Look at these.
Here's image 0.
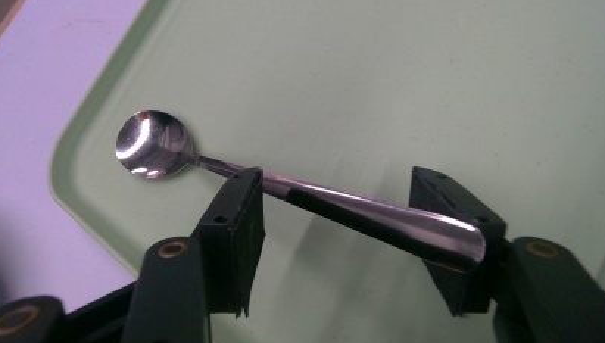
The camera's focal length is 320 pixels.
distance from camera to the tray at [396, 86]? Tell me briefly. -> 13.5 cm from the camera.
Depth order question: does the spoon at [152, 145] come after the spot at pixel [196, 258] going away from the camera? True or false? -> true
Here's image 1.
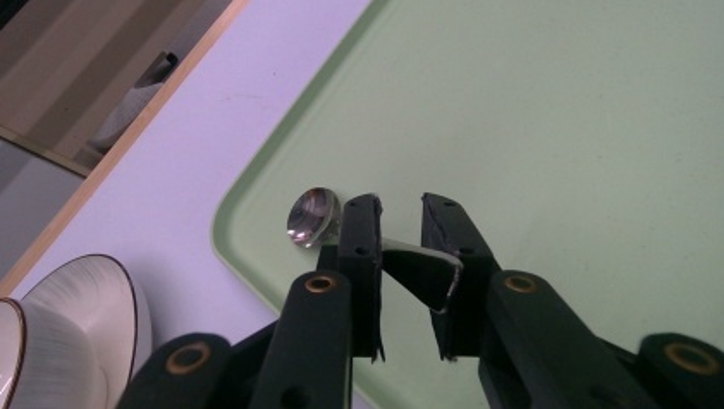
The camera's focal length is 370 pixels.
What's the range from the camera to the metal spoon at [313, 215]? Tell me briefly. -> That's 20.9 cm.
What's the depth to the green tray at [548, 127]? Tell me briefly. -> 18.1 cm.
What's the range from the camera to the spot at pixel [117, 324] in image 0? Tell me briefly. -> The depth is 6.2 cm.
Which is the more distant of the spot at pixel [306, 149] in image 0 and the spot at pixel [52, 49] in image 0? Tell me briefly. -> Probably the spot at pixel [52, 49] in image 0.
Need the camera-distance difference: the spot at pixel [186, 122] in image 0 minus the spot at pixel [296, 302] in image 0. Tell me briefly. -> Roughly 5.1 cm farther from the camera.
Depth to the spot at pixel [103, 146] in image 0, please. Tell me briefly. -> 19.2 cm or so.
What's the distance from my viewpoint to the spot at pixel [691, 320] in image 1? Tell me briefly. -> It's about 12.6 cm away.
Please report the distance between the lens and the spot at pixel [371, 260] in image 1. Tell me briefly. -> The depth is 7.7 cm.
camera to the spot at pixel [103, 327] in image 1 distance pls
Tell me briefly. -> The camera is 25.7 cm from the spot at pixel [103, 327] in image 1.
